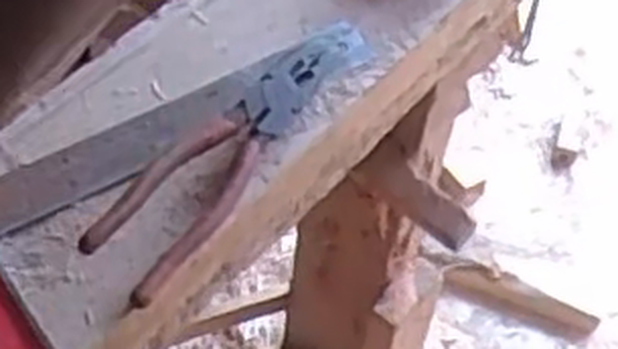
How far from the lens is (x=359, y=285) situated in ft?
3.707

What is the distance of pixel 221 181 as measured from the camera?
639 mm

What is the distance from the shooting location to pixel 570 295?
4.736ft

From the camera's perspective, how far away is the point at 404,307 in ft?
3.612

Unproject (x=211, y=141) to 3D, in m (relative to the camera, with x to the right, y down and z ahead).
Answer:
(-0.053, -0.018, 0.628)

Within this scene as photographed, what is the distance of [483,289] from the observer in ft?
4.634

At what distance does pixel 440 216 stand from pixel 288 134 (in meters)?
0.284

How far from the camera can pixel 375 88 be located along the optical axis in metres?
0.710

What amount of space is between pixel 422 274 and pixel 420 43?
0.408 meters

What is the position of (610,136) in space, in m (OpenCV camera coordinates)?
(0.415, -0.052, 1.630)

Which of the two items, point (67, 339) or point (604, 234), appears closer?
point (67, 339)

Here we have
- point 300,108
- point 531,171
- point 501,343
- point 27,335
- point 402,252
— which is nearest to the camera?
point 27,335

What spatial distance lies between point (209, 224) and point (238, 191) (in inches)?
0.99

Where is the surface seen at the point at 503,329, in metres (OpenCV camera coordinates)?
(0.231, 0.184, 1.411)

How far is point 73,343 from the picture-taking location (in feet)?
1.888

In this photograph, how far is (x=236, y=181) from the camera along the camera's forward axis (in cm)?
62.7

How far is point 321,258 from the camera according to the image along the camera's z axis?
117.0 cm

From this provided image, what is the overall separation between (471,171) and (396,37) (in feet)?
2.732

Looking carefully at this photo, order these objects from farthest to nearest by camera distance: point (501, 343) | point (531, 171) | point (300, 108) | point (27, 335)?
1. point (531, 171)
2. point (501, 343)
3. point (300, 108)
4. point (27, 335)

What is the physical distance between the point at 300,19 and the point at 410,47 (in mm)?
70

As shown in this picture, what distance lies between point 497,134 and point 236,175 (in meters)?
1.001

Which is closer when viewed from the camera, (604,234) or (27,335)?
(27,335)

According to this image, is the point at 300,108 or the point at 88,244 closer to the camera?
the point at 88,244
